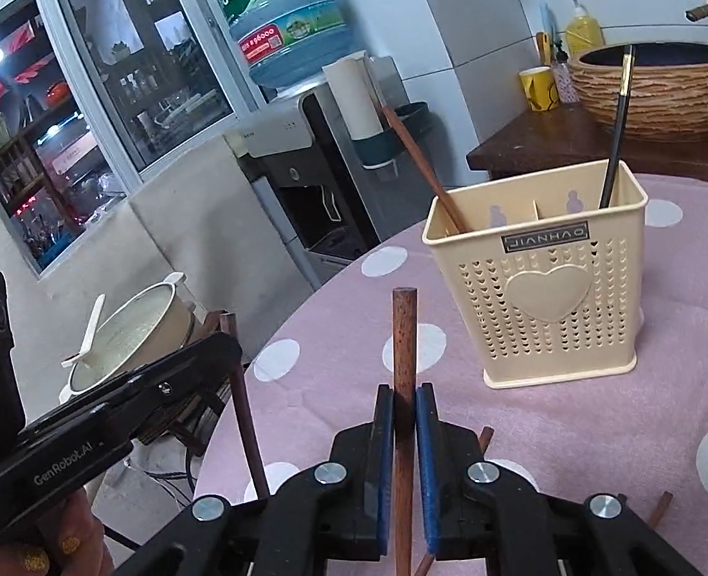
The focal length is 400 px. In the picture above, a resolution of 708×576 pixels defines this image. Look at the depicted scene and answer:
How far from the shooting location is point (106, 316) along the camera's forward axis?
844 mm

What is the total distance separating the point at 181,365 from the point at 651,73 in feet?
2.20

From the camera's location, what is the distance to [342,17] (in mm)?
756

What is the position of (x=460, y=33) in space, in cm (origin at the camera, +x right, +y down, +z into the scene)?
(21.3, -55.5, 70.5)

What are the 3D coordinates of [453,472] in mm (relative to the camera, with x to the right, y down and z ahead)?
(22, 42, 80)

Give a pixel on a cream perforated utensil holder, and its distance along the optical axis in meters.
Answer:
[543, 292], 0.233 meters

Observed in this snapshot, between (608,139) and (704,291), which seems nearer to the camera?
(704,291)

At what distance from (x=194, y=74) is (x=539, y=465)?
45.76 inches

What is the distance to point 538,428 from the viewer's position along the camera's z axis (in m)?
0.26

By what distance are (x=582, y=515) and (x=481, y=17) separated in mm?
985

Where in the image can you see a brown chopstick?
[434, 182]

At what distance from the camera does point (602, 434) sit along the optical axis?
22.8 centimetres

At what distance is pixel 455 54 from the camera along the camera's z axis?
713 millimetres

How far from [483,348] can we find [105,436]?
0.26 m

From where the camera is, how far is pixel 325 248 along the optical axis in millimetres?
1081

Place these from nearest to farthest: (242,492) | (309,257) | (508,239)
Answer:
1. (508,239)
2. (242,492)
3. (309,257)

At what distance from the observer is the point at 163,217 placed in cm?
89.5

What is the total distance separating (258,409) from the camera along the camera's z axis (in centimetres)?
42.7

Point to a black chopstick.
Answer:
[618,132]

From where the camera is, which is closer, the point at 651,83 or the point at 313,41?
the point at 651,83
